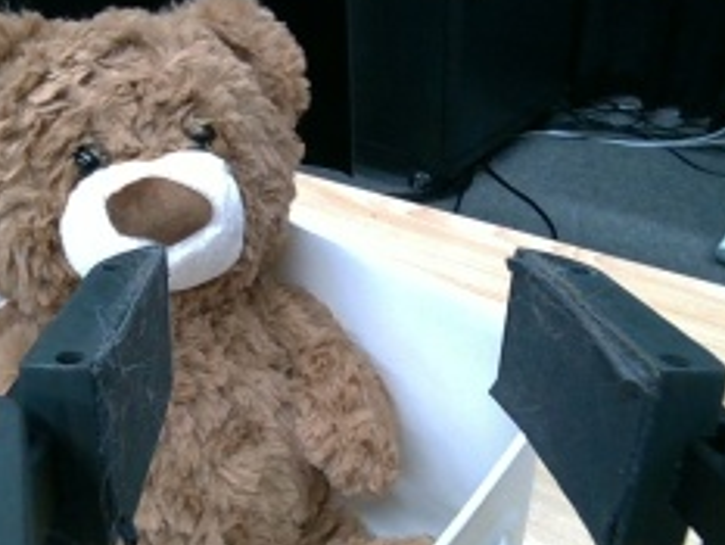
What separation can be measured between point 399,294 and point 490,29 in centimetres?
148.8

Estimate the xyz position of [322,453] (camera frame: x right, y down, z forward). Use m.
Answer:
(-0.016, 0.069, 0.259)

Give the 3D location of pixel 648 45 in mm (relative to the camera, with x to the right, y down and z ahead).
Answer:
(783, -629, 1974)

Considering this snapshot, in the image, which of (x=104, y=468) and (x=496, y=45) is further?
(x=496, y=45)

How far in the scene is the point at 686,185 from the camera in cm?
175.5

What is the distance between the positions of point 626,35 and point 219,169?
6.607 ft

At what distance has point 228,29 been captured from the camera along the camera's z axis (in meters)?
0.25

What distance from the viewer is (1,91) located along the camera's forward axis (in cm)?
22.0

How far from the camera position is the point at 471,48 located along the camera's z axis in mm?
1576

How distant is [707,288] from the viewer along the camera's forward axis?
465mm

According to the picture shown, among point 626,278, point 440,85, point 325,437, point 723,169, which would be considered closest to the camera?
point 325,437

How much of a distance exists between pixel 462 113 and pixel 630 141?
57.7 cm

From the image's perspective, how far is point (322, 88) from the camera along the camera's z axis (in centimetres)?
142.6

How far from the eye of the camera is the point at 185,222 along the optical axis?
0.693 ft

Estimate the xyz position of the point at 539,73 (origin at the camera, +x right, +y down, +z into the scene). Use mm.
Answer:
(472, -539, 1899)

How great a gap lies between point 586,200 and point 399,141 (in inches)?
18.77

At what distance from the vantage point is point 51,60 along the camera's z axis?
0.741ft

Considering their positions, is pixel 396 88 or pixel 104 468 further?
pixel 396 88

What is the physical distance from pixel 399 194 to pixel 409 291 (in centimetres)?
151.5

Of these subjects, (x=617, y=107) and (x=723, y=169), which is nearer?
(x=723, y=169)

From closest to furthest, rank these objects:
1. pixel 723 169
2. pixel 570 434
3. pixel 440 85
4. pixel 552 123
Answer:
pixel 570 434, pixel 440 85, pixel 723 169, pixel 552 123

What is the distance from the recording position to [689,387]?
7.5cm

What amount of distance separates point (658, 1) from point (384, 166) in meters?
0.86
